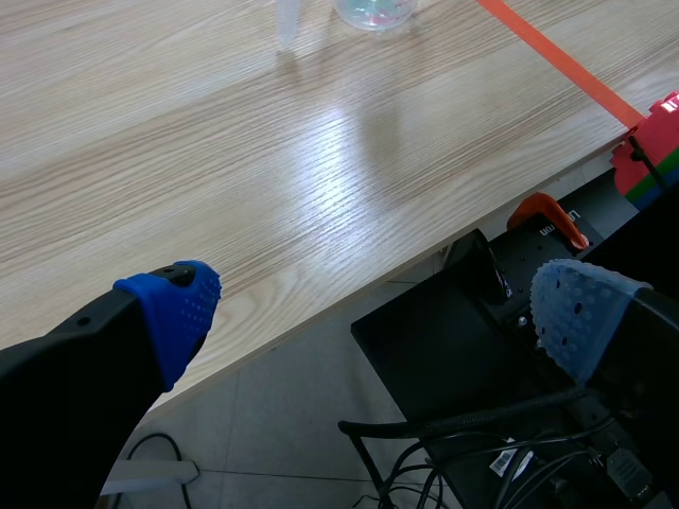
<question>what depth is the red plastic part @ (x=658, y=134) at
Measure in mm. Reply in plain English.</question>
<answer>Roughly 297mm.</answer>
